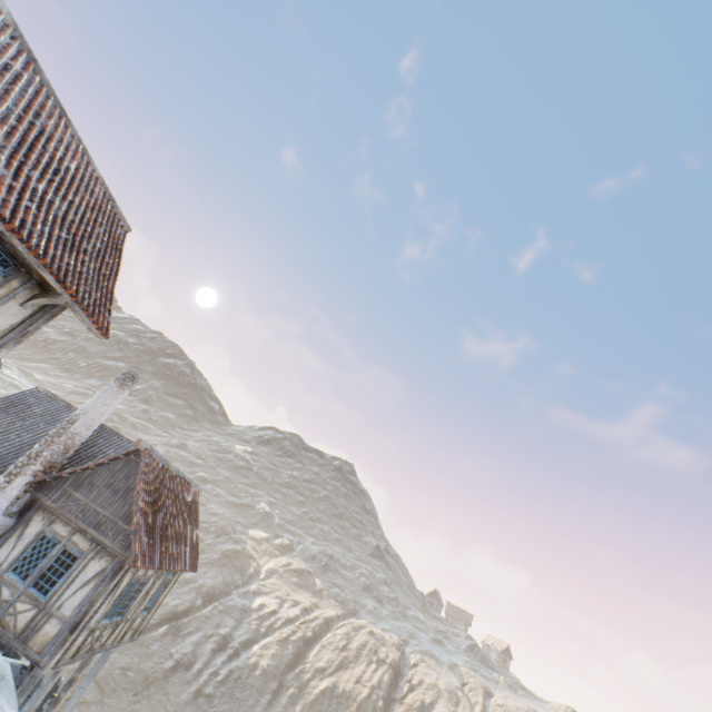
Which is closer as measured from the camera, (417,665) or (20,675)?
(20,675)

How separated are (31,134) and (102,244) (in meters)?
2.41

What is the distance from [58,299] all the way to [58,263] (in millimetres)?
687

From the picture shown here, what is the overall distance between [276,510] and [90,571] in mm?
69225

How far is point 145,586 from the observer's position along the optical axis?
13.3 m

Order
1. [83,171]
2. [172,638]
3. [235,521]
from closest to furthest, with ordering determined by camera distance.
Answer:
[83,171]
[172,638]
[235,521]

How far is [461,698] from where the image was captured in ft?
129

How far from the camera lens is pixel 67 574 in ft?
36.2

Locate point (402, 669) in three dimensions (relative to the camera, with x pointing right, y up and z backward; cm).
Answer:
(547, -3711, -4219)

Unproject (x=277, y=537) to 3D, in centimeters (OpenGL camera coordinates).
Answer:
(-1382, -3206, -6275)

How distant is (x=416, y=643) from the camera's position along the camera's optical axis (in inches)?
2004

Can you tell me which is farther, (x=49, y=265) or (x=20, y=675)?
(x=20, y=675)

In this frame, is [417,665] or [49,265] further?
[417,665]

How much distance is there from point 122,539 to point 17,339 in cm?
790

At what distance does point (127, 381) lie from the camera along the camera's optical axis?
14.2 metres

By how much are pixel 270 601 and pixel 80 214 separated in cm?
4806

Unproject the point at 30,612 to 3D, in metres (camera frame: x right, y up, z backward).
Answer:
(-9.56, -7.54, -10.46)

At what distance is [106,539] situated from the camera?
11.5 meters

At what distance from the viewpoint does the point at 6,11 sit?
6.28m

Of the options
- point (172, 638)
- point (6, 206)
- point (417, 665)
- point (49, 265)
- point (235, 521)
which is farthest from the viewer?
point (235, 521)

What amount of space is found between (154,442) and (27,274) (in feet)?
252

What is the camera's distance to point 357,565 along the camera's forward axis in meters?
72.6

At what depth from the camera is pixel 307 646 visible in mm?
38781
